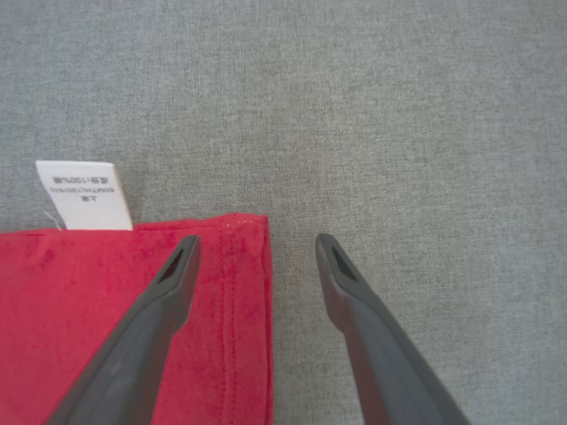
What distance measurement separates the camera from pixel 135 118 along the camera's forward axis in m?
0.125

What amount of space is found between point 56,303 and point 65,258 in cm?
1.9

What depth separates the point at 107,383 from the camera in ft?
0.180

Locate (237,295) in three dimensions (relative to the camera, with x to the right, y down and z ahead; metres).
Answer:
(-0.018, 0.033, 0.114)

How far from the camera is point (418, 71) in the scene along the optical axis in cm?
13.2

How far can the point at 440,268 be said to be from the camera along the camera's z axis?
123 millimetres

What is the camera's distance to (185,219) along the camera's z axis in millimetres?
119

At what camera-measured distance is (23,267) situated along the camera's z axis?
0.108 m

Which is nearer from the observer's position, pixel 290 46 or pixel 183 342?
pixel 183 342

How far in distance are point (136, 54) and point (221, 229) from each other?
3.68 inches

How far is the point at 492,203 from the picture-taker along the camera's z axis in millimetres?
126

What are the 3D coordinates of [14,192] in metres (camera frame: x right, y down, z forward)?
(-0.120, -0.009, 0.120)

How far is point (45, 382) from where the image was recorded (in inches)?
4.19

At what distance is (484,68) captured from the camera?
0.439 ft

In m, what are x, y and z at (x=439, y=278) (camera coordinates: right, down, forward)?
(0.064, 0.027, 0.122)

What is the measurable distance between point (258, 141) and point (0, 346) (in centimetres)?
13.5

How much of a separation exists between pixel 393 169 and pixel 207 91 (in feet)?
0.289

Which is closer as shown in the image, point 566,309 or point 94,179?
point 94,179

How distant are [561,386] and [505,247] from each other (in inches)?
2.53

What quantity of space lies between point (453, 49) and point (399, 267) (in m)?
0.103

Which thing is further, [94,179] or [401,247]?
[401,247]
